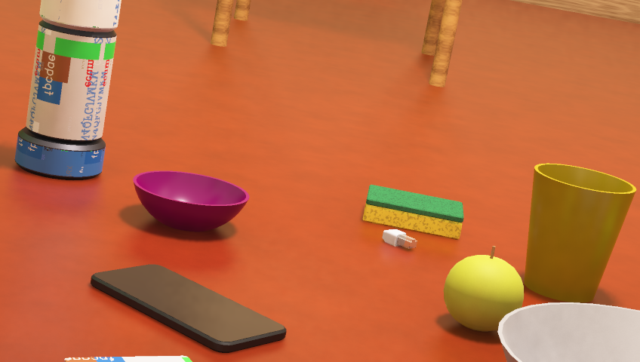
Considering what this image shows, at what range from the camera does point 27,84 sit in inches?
64.73

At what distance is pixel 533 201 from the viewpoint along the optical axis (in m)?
1.168

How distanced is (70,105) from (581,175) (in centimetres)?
48.3

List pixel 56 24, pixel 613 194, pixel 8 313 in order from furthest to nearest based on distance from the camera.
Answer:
pixel 56 24
pixel 613 194
pixel 8 313

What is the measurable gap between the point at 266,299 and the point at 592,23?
122.85 inches

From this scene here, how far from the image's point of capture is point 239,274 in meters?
1.074

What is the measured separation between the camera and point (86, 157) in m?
1.255

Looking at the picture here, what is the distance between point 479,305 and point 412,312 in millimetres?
67

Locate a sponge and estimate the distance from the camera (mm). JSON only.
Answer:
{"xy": [413, 212], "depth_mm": 1294}

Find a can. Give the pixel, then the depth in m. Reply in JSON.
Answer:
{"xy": [59, 157], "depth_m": 1.243}

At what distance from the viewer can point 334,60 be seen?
2.300 meters

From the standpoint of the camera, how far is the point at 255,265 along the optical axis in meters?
1.107

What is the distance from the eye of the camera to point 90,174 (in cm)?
126.6

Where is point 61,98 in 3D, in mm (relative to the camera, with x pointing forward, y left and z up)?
(1234, 244, 78)

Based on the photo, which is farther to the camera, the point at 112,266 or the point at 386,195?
the point at 386,195

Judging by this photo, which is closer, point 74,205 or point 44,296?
point 44,296

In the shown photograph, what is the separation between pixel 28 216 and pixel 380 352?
35.1 centimetres

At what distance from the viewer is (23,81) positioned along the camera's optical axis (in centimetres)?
166.1

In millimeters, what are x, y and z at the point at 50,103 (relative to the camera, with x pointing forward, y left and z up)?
(1237, 255, 73)
